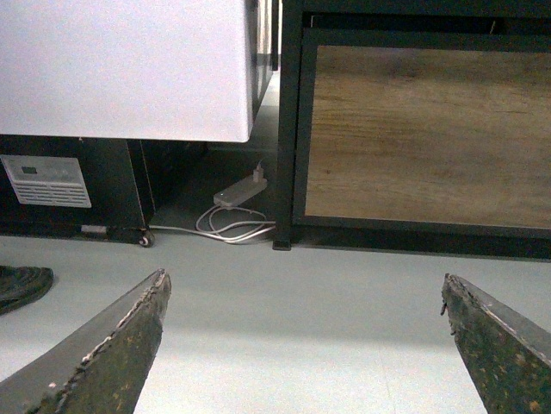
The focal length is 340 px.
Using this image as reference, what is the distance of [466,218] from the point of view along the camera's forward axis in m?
0.905

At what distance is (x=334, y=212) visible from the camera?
3.018 ft

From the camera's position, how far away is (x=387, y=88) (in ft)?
2.402

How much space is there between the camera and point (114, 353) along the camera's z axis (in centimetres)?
7.0

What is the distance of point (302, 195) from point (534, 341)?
81.5 centimetres

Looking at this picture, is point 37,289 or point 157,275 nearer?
point 157,275

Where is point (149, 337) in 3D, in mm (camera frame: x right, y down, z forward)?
(-32, 32, 86)

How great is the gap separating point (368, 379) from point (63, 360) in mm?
712

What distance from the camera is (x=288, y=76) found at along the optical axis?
0.714m

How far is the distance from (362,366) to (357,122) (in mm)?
520

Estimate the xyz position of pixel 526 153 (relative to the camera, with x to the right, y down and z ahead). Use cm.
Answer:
(58.5, -13.3, 79.3)

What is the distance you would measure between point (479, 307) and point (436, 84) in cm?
76.1

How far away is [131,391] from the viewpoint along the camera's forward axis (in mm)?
79

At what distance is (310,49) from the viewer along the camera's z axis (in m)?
0.695

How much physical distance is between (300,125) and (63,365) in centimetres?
74.9

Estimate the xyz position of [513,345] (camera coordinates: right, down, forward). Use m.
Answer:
(0.051, 0.029, 0.072)

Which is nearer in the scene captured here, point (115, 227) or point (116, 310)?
point (116, 310)

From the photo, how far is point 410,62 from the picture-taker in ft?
2.304

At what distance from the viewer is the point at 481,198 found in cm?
86.7

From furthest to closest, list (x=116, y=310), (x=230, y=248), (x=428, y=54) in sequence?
1. (x=230, y=248)
2. (x=428, y=54)
3. (x=116, y=310)

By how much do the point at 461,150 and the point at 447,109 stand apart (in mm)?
111

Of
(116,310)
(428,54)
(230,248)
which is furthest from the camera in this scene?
(230,248)

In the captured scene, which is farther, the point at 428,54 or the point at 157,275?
the point at 428,54
